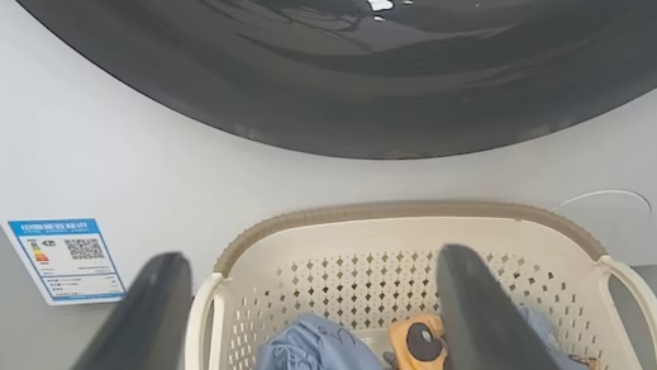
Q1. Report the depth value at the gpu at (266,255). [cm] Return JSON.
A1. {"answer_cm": null}

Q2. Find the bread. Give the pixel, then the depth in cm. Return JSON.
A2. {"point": null, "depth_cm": null}

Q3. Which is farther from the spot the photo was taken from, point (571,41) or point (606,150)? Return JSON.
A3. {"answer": "point (606,150)"}

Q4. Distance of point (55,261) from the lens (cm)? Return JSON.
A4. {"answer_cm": 50.2}

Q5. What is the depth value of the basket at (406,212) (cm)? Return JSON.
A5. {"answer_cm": 48.0}

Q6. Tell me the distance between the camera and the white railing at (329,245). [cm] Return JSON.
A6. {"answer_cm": null}

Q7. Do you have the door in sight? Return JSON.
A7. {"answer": true}

